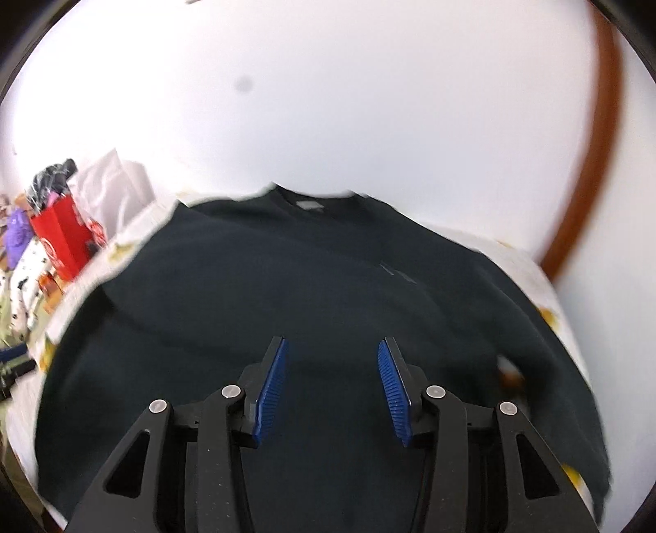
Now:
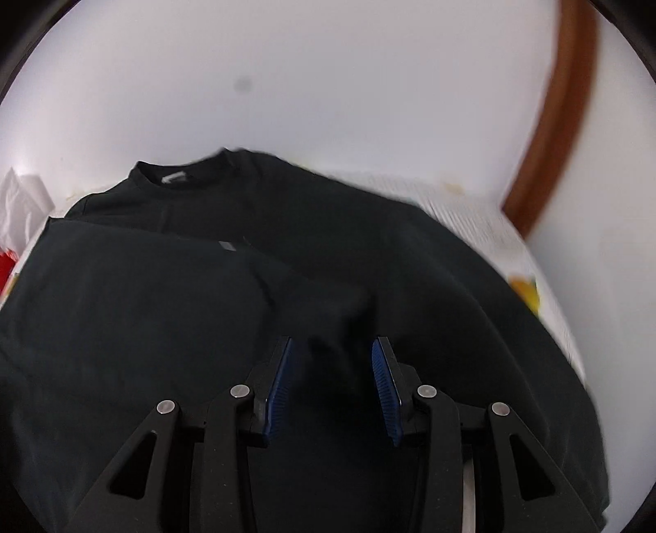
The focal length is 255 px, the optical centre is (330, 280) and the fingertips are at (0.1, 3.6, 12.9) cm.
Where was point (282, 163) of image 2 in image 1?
[395, 213]
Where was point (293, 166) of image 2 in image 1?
[406, 217]
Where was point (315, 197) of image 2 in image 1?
[420, 243]
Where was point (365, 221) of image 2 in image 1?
[452, 263]
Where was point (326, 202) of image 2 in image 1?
[428, 247]
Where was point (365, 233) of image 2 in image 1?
[453, 271]
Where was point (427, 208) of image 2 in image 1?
[490, 257]
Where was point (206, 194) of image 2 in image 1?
[340, 225]
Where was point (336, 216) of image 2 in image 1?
[435, 258]
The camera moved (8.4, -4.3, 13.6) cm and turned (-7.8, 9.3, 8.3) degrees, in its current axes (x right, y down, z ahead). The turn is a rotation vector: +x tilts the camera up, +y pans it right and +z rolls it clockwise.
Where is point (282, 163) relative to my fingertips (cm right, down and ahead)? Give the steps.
In image 1: (395, 213)
Lens distortion: too large to triangulate
Depth by eye ~ 30.8 cm
Right of the camera ~ -6.3 cm
Down from the camera ~ -15.5 cm
Offset = (right, down, depth) - fingertips = (-6.3, -15.5, 30.8) - (0.1, 3.6, 12.9) = (-6.4, -19.1, 17.9) cm
Is that point where the fingertips would close? no
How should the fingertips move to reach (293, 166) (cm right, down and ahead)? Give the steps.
In image 1: (406, 217)
Lens distortion: too large to triangulate
Depth by eye ~ 31.1 cm
Right of the camera ~ -4.9 cm
Down from the camera ~ -15.1 cm
Offset = (right, down, depth) - fingertips = (-4.9, -15.1, 31.1) - (0.1, 3.6, 12.9) = (-5.0, -18.7, 18.2) cm
Is that point where the fingertips would close? no
